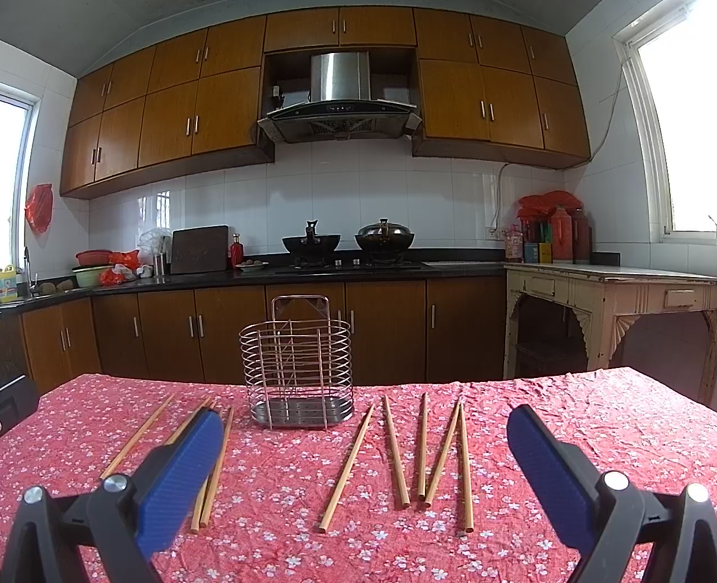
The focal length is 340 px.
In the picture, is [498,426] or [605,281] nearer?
[498,426]

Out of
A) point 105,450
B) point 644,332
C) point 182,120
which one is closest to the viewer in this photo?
point 105,450

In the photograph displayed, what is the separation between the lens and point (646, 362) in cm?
118.0

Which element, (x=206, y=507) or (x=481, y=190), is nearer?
(x=206, y=507)

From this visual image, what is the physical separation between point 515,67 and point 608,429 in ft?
6.869

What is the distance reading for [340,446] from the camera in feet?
1.233

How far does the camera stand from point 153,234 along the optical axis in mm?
2008

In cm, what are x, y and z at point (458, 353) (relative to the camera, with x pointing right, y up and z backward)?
(47.9, -29.3, -158.5)

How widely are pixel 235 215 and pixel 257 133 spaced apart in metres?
0.581

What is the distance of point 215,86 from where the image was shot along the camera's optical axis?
161.7 cm

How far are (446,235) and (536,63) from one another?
133.6 centimetres

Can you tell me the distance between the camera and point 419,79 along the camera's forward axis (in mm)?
1636

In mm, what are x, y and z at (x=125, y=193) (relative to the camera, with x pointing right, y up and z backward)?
(-1719, 755, -2043)

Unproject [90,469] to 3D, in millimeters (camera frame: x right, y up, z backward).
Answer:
(-317, -200, -268)

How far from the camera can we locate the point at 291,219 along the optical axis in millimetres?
2060

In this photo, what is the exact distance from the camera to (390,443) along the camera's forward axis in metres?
0.378

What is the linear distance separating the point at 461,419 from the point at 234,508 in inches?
12.05

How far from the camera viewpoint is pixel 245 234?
2.070 metres

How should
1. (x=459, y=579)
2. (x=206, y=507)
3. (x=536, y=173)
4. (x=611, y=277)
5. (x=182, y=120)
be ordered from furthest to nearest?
(x=536, y=173) → (x=182, y=120) → (x=611, y=277) → (x=206, y=507) → (x=459, y=579)

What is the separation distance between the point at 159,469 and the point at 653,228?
6.391 ft

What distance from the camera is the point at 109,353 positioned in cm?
157.6

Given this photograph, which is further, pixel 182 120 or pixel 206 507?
pixel 182 120

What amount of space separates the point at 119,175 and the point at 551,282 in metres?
2.360
